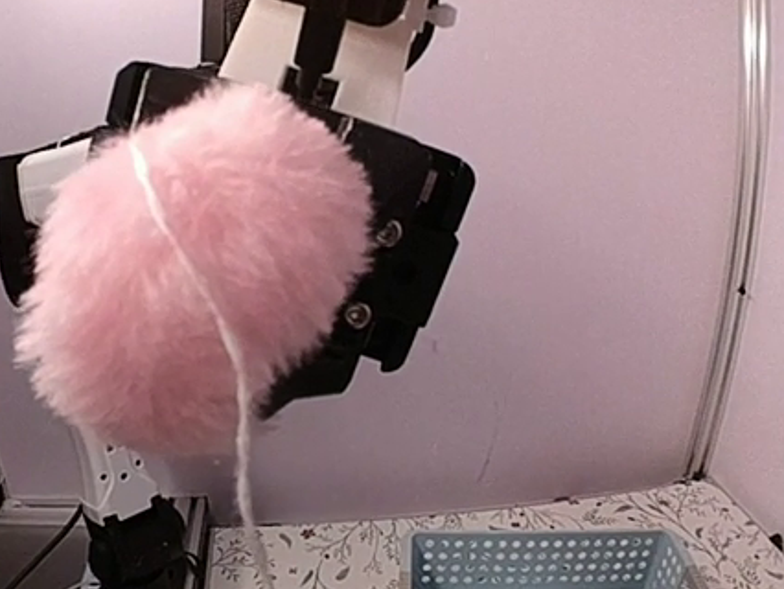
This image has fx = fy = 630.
Suppose the pink pompom gets flicked horizontally so it leaves the picture as soon as possible. Does it go right or left?
Answer: Left.
Were the pink pompom exchanged with an item placed at the very middle of the picture, in which direction, right or left, would the pink pompom be carried?
Answer: Right.
